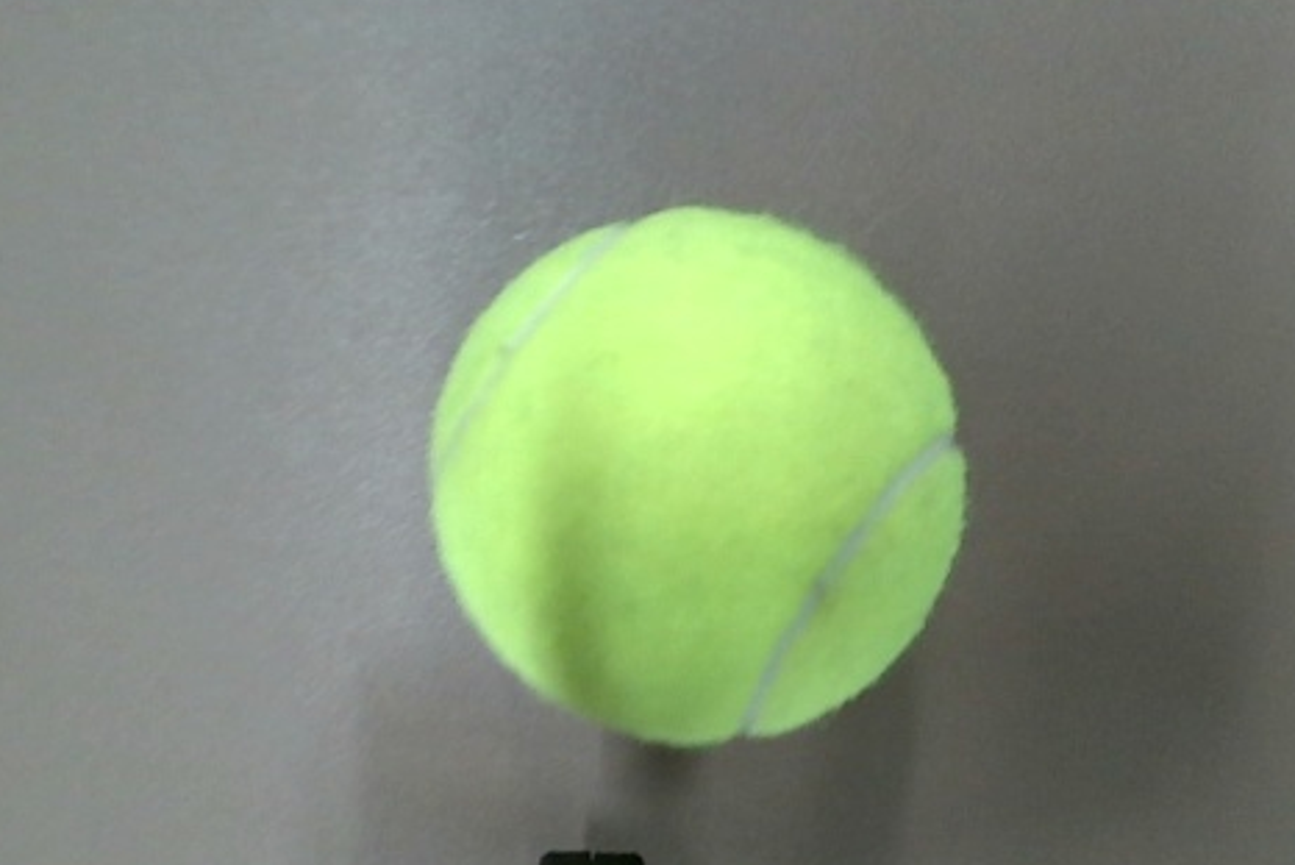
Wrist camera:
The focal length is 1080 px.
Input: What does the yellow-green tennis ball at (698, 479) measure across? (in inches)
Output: Probably around 2.4 in.
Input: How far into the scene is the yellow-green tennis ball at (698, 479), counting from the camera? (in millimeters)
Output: Approximately 113 mm.
